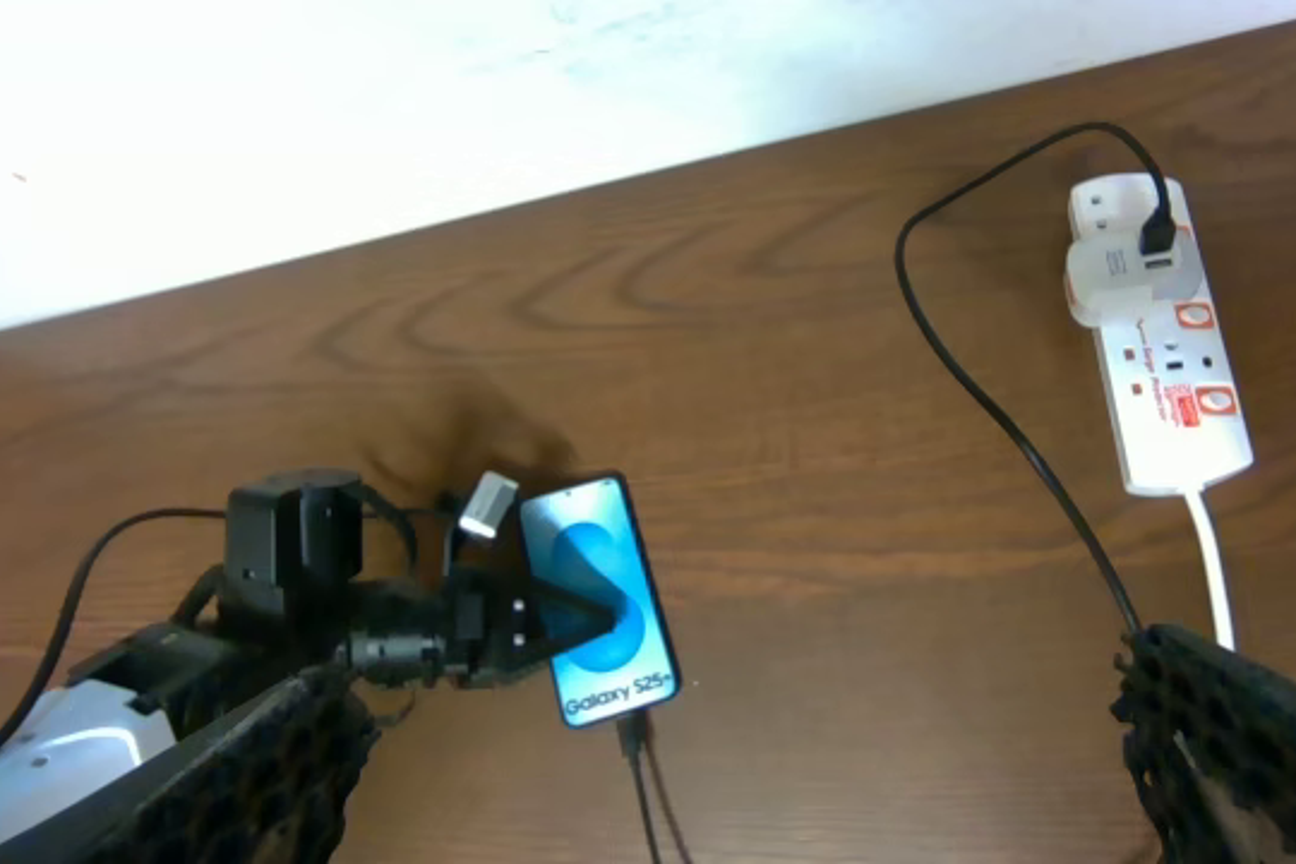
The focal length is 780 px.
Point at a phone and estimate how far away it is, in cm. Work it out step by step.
Position in the image: (618, 673)
Endpoints: (563, 489), (626, 711)
Size in pixels = √((626 - 563)² + (711 - 489)²) = 231 px
Physical size ≈ 15.9 cm
Depth = focal length · physical size / size in pixels = 780 · 15.9 / 231 = 53.7 cm
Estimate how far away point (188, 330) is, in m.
0.752
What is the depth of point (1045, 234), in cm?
52.7
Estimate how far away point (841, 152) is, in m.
0.596
